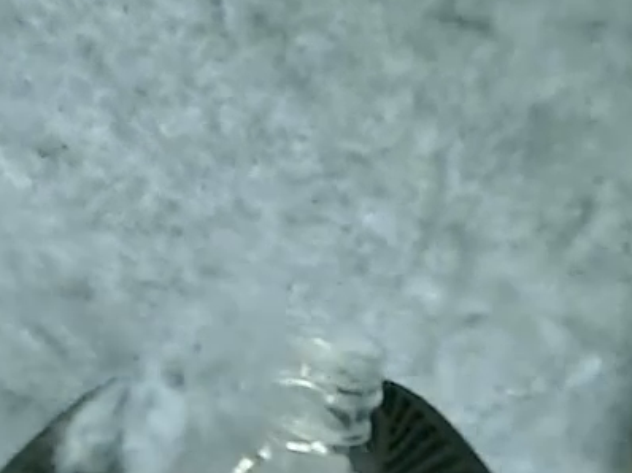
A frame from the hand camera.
**Question:** In three-dimensional space, how far apart are the spot at (196,361) and the spot at (569,305) (inches)?
**Answer:** 2.8

**Question:** Tell me if the spot at (377,11) is beyond 3 inches from the camera. Yes or no?
**Answer:** yes

**Question:** Need depth of the spot at (281,280) from the camera. Answer in inches.
**Answer:** 5.1

**Question:** Quick one: depth of the spot at (196,361) (inches)?
**Answer:** 5.1

